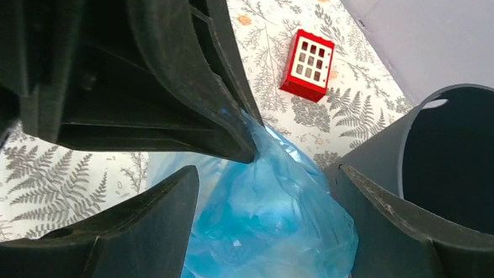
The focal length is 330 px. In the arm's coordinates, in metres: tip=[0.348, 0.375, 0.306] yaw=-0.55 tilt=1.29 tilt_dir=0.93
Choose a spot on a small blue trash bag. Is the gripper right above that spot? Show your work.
Small blue trash bag: at (272, 239)
Where the gripper would land: (266, 172)
Error right in the picture ~ 0.003 m
Error up in the picture ~ -0.028 m
Picture right, in the arm's axes = (cos(yaw), sin(yaw)) = (cos(-0.55), sin(-0.55)) = (0.853, -0.523)
Picture up, in the arm's axes = (-sin(yaw), cos(yaw)) = (0.523, 0.853)
Move = error right * picture right + error up * picture up = 0.003 * (0.853, -0.523) + (-0.028) * (0.523, 0.853) = (-0.012, -0.025) m
Target = tip + move = (0.348, 0.375) + (-0.012, -0.025) = (0.336, 0.350) m
Distance to move = sqrt((-0.012)**2 + (-0.025)**2) = 0.028 m
Lined up (within 0.02 m)? 0.028 >= 0.02, so no
